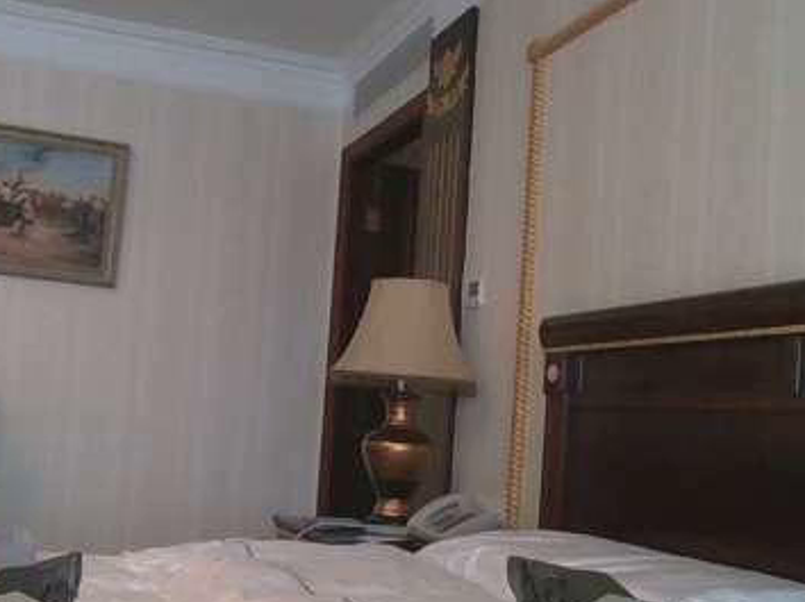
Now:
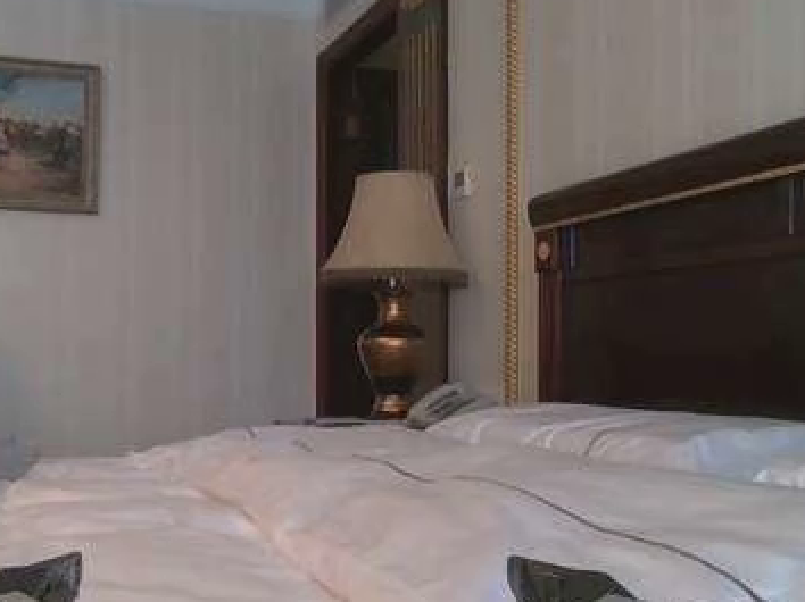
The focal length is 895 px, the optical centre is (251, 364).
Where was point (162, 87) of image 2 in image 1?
[189, 169]
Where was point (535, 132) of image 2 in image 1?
[550, 253]
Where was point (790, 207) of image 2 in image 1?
[796, 365]
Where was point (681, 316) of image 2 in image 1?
[685, 457]
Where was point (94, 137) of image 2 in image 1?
[118, 213]
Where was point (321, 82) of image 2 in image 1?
[345, 177]
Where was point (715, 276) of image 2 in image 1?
[720, 421]
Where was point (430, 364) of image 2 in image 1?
[434, 471]
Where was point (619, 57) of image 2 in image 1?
[636, 193]
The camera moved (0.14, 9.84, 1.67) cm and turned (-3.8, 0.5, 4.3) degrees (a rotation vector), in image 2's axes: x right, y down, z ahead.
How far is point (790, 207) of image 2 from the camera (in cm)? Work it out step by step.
Match in image 1: (796, 365)
Lens distortion: small
Without the rotation = (796, 365) rotated by (3.8, -0.5, -4.3) degrees = (784, 265)
Shift in y = 265 - 207 = 58 px
Pixels from centre = 265 - 364 = -99 px
Depth = (focal length * move down - pixels from centre * move ahead) / shift = (895 * 9.84 - (-99) * 1.67) / 58 = (8806.8 - (-165.33)) / 58 = 8972.13 / 58 = 154.7 cm
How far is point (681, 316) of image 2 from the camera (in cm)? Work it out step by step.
Match in image 1: (685, 457)
Lens distortion: small
Without the rotation = (685, 457) rotated by (3.8, -0.5, -4.3) degrees = (677, 365)
Shift in y = 365 - 316 = 49 px
Pixels from centre = 365 - 364 = 1 px
Depth = (focal length * move down - pixels from centre * move ahead) / shift = (895 * 9.84 - 1 * 1.67) / 49 = (8806.8 - 1.67) / 49 = 8805.13 / 49 = 179.7 cm
